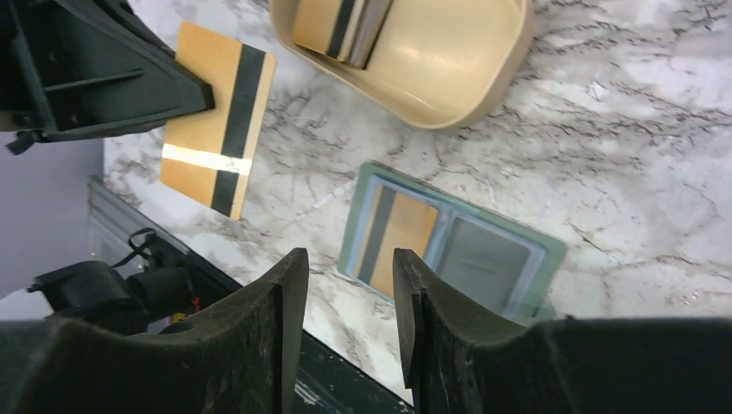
Lining my fingers up with the tan credit card at (211, 137) takes a sideways move of 7.0 cm to the left.
With respect to the gripper tips, the lateral displacement of the tan-brown credit card at (400, 224) is 3.2 cm to the right.
The tan credit card at (211, 137) is at a depth of 18.4 cm.
Ignoring sideways offset, the tan-brown credit card at (400, 224) is ahead of the fingertips along the approach axis by 9.3 cm.
